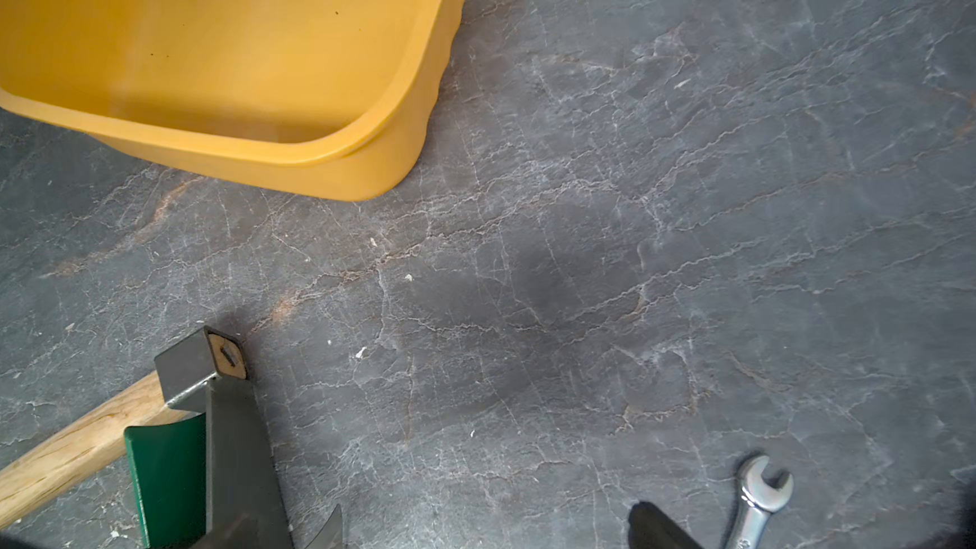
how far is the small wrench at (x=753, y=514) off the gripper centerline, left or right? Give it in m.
0.138 meters to the right
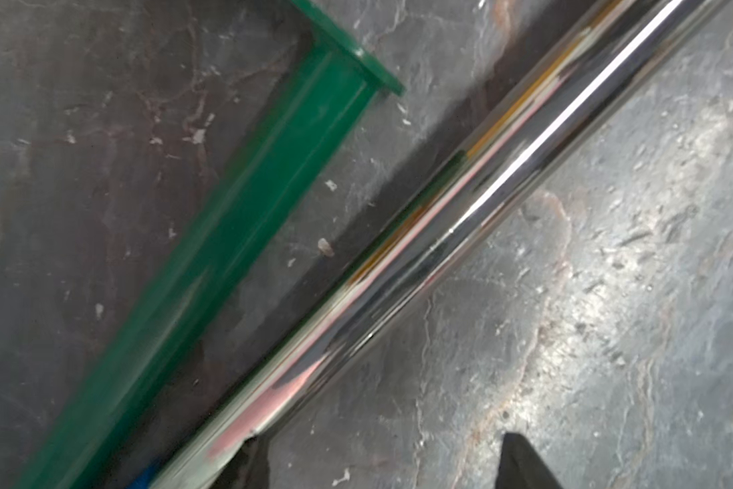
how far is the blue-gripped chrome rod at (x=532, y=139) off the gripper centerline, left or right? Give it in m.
0.037 meters to the right
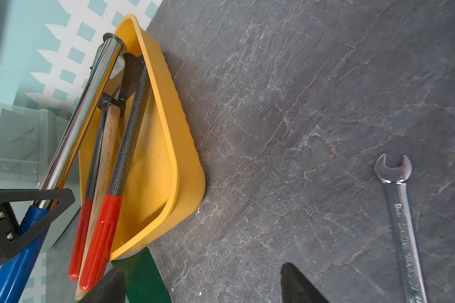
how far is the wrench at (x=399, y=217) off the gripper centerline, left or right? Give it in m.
0.143 meters to the right
